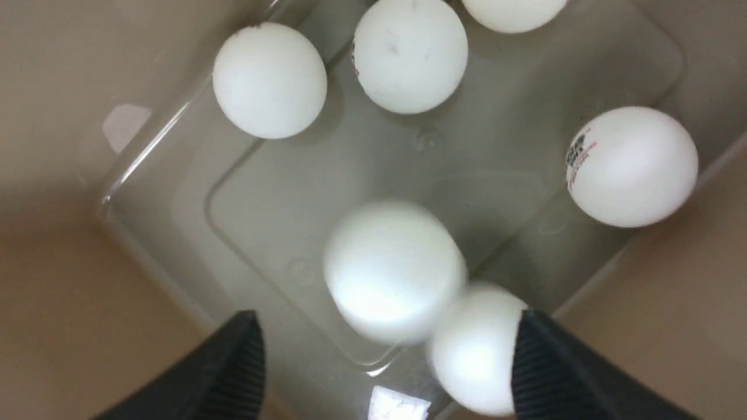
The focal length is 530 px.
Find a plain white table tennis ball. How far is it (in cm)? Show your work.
Location: (411, 53)
Edges: (353, 57), (467, 57)
Size in the image = 467 - 353 = 114 px
Real size ≈ 3.8 cm
Depth = focal length · real size / size in the image = 530 · 3.8 / 114 = 17.7 cm
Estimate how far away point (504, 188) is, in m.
0.20
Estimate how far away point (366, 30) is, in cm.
17.3
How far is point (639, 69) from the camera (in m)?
0.19
